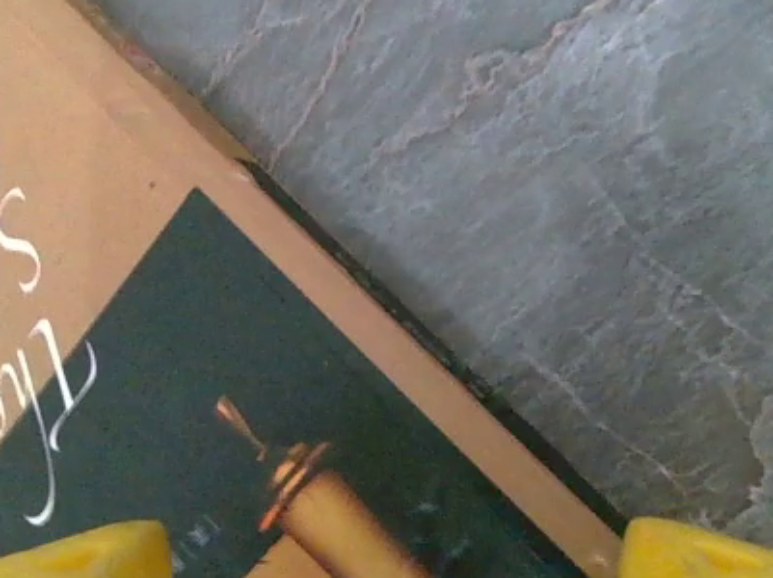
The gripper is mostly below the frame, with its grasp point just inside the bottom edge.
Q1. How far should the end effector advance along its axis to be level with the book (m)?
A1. The book: 0.033 meters.

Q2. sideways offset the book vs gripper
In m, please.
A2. Roughly 0.051 meters left for the book.

